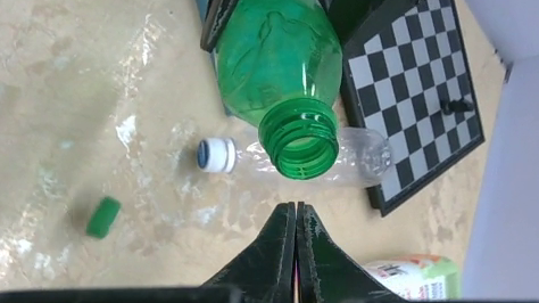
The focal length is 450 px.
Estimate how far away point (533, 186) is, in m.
0.748
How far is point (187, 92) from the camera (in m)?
0.398
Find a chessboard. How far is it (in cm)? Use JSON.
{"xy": [400, 82], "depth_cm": 59.0}
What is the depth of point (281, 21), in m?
0.195
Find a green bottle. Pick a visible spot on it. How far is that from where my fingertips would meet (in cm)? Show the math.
Where the fingertips would meet: at (295, 214), depth ~ 14.9 cm
Green bottle: at (280, 51), depth ~ 18.7 cm
Ahead = object depth - fingertip depth = 18.7 - 14.9 = 3.8 cm
Right of the fingertips ~ -0.7 cm
Down from the fingertips ~ -6.3 cm
Straight-line distance = sqrt(ahead**2 + right**2 + down**2) = sqrt(3.8**2 + (-0.7)**2 + (-6.3)**2) = 7.4 cm
